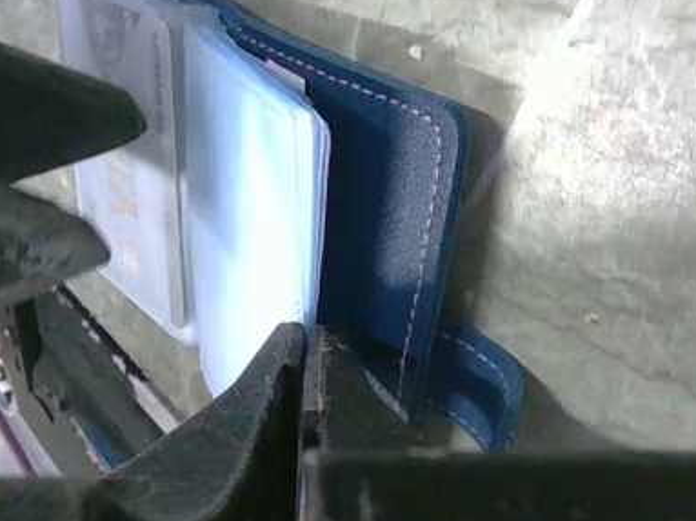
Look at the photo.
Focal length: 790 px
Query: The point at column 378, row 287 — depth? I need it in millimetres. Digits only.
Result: 149
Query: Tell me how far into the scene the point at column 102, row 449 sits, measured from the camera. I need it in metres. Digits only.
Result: 0.34
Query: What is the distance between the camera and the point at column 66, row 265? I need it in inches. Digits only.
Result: 6
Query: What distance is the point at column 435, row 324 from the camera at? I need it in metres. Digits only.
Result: 0.14
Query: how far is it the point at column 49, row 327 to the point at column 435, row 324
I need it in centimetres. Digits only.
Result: 26
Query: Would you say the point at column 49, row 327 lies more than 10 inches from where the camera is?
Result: yes
